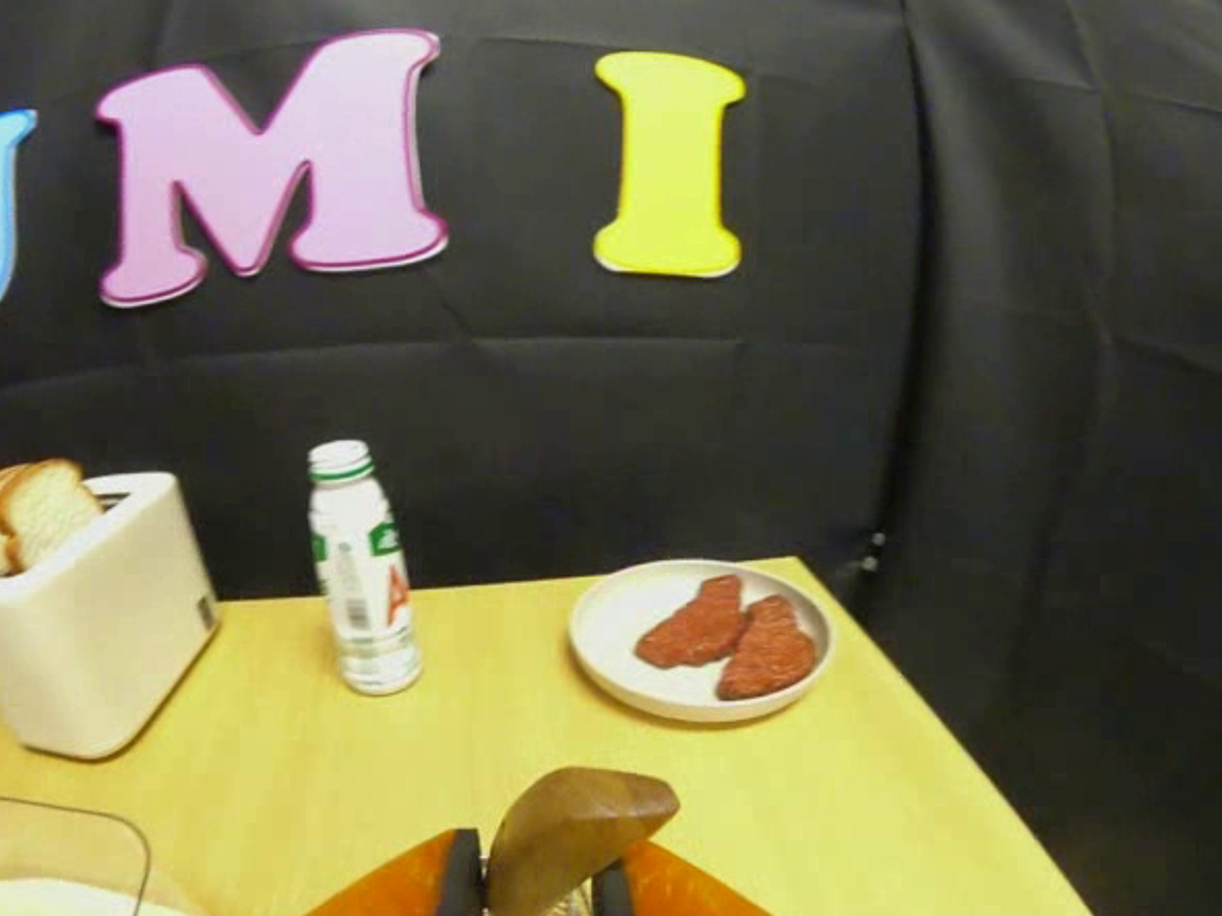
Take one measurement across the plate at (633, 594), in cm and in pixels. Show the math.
Real size ≈ 19.8 cm
Edges: (571, 640), (834, 640)
Size in the image = 834 - 571 = 263 px
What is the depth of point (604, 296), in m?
0.634
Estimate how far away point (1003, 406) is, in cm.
63.8
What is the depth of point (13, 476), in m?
0.353
